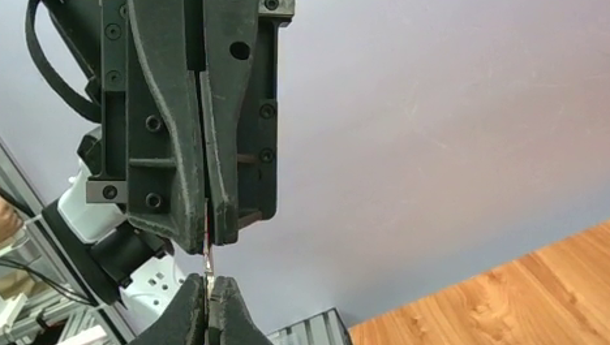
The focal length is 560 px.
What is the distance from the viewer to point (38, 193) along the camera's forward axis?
2.321 ft

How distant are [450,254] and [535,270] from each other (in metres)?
0.112

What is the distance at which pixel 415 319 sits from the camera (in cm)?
74.8

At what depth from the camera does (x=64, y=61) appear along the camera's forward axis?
24.23 inches

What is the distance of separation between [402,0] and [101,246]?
44.7cm

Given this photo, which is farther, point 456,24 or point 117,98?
point 456,24

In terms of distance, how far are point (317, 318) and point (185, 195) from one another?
0.710 m

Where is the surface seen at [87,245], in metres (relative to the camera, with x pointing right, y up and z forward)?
(-0.217, -0.073, 0.536)

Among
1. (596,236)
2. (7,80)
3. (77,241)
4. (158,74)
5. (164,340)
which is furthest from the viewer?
(596,236)

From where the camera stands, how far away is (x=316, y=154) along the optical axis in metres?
0.748

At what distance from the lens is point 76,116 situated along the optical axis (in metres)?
0.676

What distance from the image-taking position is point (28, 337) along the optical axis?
1.198m

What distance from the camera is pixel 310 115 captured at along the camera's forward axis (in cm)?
73.1

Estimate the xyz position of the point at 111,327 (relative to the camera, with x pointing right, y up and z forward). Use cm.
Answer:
(-28.5, -22.9, 78.5)

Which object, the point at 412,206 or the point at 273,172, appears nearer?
the point at 273,172

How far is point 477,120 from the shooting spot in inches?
29.69

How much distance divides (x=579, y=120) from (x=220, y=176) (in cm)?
71.9
